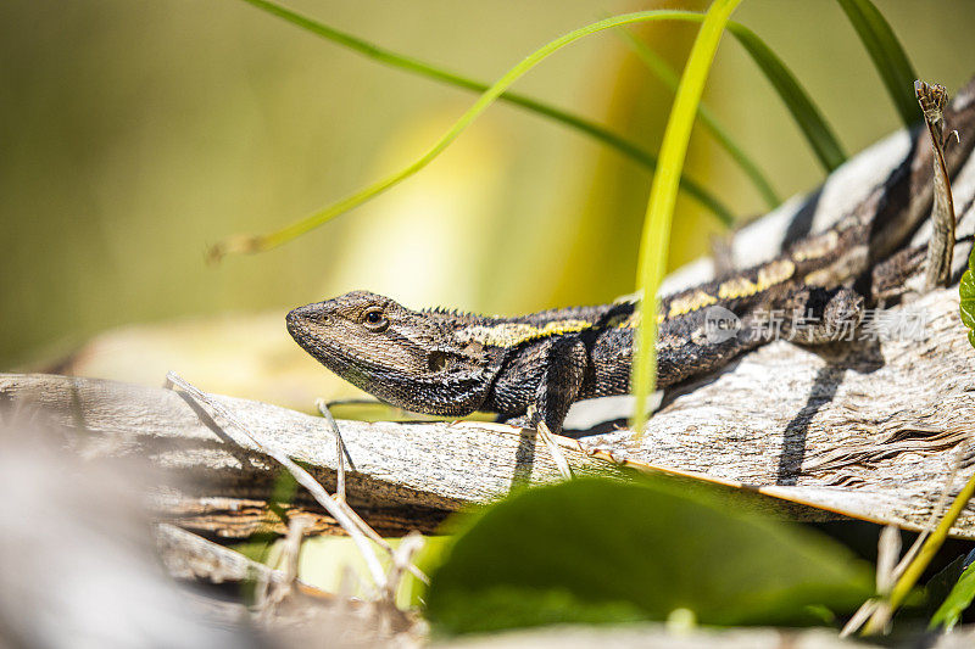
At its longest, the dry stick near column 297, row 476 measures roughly 0.04 meters.
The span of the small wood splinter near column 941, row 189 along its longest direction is 0.04 meters.
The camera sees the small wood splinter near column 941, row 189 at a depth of 0.15 meters.
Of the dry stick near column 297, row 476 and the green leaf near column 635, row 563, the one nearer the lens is the green leaf.
